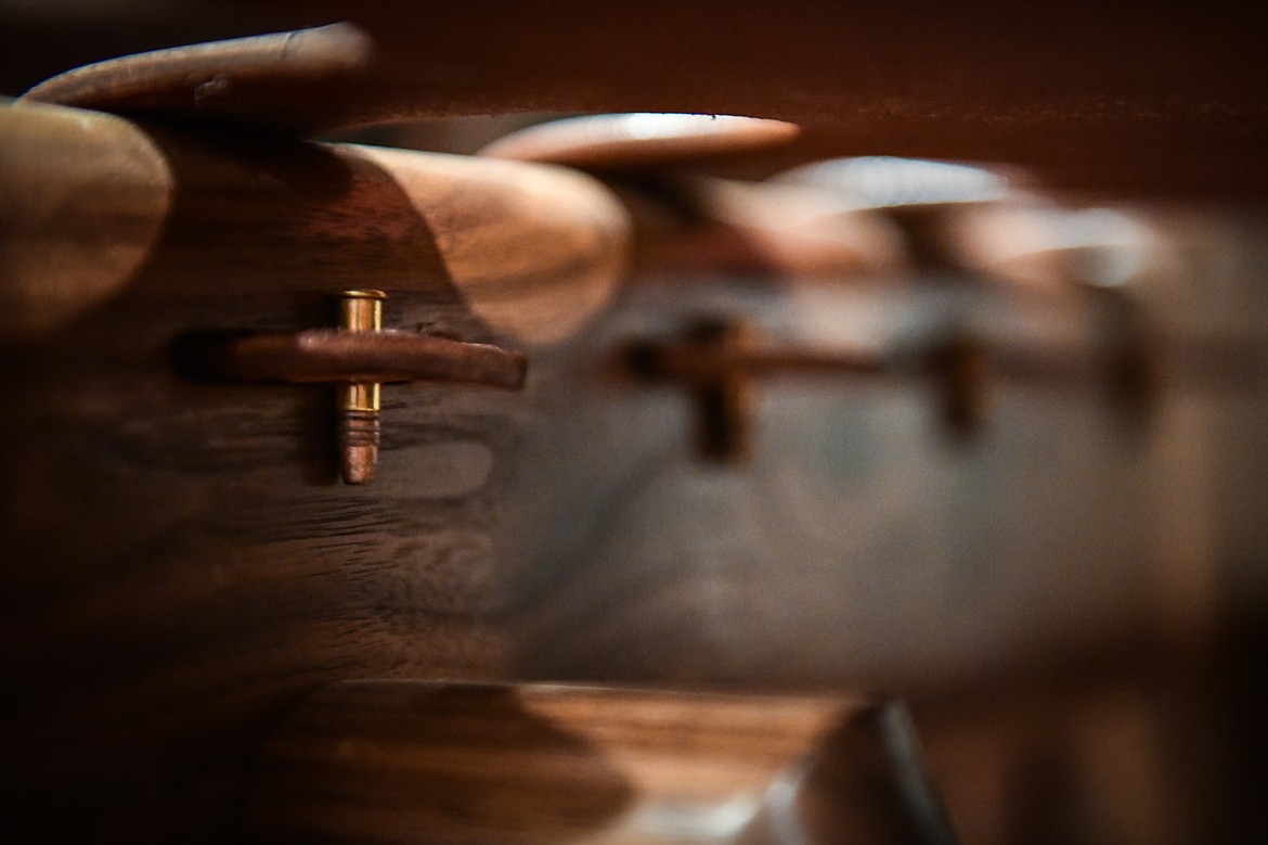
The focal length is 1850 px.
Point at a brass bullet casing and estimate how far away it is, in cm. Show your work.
Position in the image: (360, 395)
Edge pixels: (358, 484), (360, 291)
Size in the image = sqrt((360 - 358)^2 + (484 - 291)^2) = 193 px
Actual size ≈ 2.5 cm
Depth = focal length * actual size / size in the image = 1850 * 2.5 / 193 = 24.0 cm
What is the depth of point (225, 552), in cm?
23.4
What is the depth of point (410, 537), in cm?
26.0
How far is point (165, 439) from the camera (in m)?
0.23
